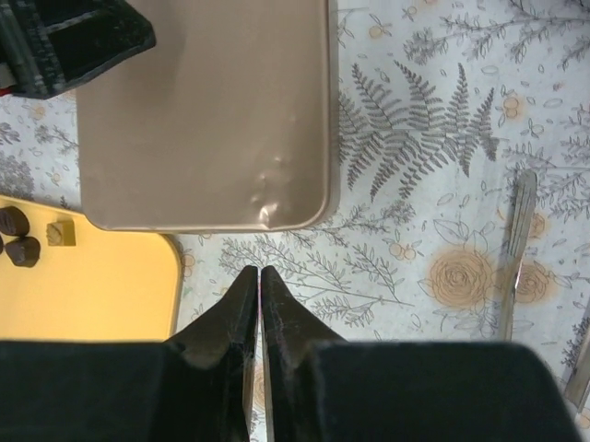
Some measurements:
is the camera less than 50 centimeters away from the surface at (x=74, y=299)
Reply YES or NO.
YES
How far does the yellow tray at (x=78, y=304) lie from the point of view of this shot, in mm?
359 millimeters
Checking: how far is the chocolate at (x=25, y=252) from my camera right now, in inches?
13.9 inches
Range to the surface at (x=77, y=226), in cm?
35.5 centimeters
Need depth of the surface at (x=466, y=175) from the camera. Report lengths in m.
0.290 meters
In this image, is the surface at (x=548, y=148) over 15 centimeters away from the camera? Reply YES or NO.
YES
